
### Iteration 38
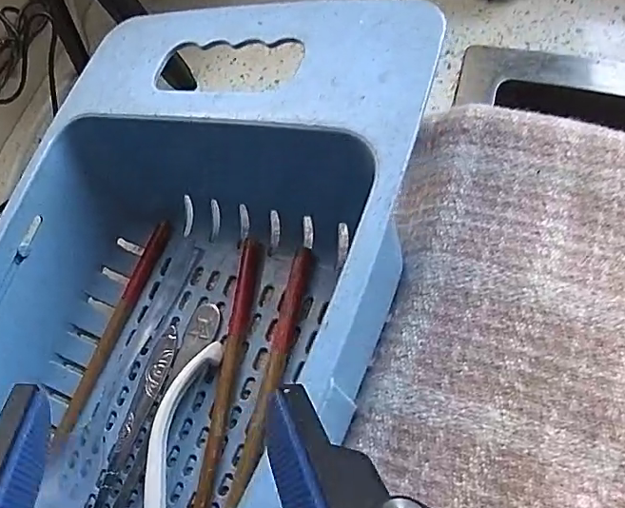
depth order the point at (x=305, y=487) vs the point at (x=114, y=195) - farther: the point at (x=114, y=195)

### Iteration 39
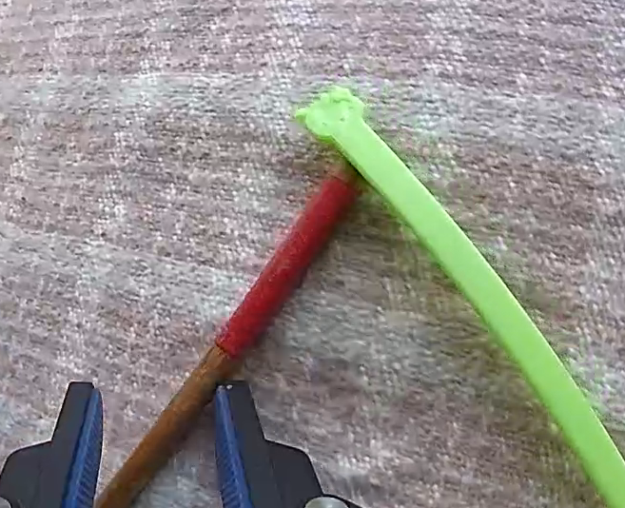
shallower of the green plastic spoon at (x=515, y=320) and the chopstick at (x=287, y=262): the green plastic spoon
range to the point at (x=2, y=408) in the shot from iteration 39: 14.5 cm
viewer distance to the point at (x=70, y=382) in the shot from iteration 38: 27.8 cm
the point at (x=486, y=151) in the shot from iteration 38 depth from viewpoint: 22.7 cm
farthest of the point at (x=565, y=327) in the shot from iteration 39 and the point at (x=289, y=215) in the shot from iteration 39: the point at (x=289, y=215) in the shot from iteration 39
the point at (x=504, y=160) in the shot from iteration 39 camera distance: 11.4 cm
